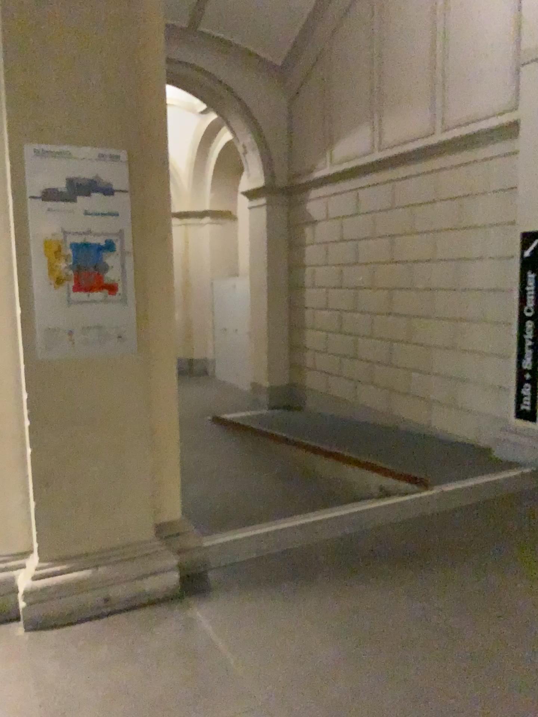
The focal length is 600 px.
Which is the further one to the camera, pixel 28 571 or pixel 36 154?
pixel 28 571

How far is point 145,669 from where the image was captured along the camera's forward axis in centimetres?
236

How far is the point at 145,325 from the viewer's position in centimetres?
293

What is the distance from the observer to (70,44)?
252 cm

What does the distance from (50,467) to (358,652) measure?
1.53 meters

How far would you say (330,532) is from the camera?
3.54 metres

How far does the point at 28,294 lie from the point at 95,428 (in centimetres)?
67

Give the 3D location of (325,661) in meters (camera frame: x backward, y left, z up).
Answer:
(-2.39, -0.22, -1.21)

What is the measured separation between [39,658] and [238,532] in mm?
1229

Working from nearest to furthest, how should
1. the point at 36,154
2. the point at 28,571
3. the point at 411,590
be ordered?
the point at 36,154
the point at 28,571
the point at 411,590

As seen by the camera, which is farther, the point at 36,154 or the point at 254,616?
the point at 254,616

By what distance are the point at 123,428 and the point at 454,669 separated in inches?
68.0

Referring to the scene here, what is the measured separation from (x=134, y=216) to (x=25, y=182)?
20.0 inches

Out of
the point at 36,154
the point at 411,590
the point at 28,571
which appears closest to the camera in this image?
the point at 36,154

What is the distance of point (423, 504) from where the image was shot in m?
3.90

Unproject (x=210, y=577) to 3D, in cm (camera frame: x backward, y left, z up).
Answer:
(-304, 30, -111)

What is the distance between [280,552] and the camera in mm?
3303

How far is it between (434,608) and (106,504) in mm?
1587

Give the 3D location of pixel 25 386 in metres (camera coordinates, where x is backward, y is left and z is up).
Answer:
(-2.59, 1.05, -0.13)

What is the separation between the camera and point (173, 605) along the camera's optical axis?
2.82 meters

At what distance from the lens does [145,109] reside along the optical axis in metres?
2.84

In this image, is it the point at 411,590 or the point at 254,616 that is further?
the point at 411,590

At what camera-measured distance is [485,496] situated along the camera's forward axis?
13.2 feet
